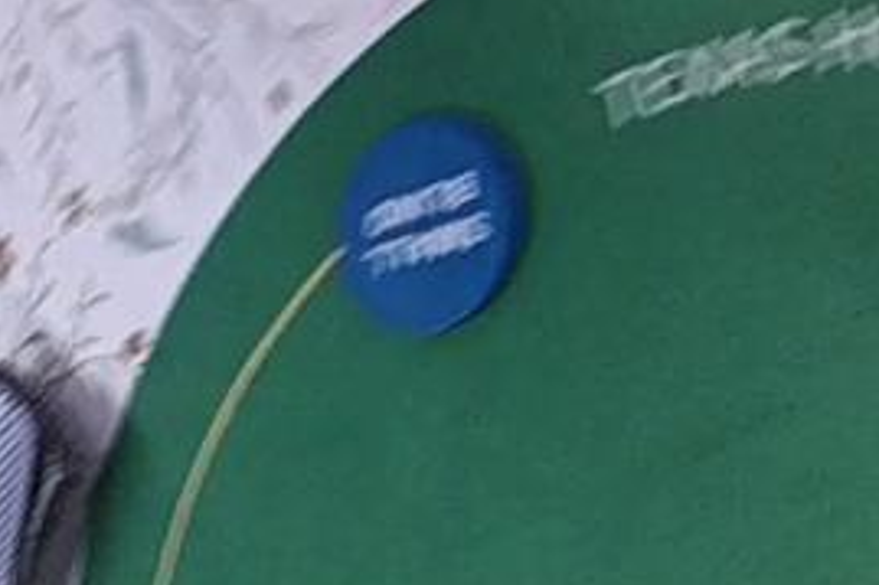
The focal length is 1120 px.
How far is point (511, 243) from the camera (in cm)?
23.3
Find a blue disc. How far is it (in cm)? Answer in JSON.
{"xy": [436, 197], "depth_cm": 24.5}
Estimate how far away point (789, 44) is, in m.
0.20
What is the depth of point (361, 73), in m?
0.27
